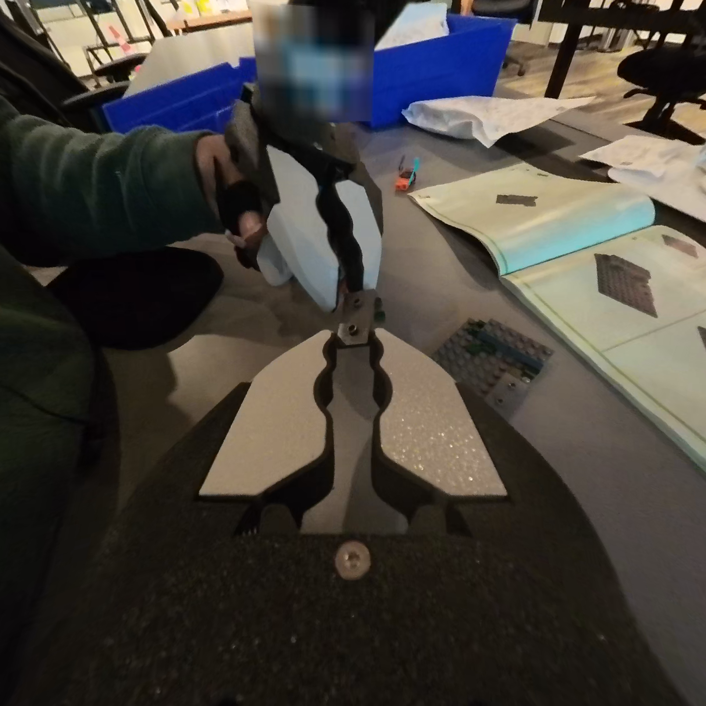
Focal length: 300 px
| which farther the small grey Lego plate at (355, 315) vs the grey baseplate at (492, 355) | The grey baseplate. |
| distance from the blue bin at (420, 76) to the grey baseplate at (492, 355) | 551 mm. |
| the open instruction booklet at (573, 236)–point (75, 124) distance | 1362 mm. |
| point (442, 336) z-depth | 238 mm. |
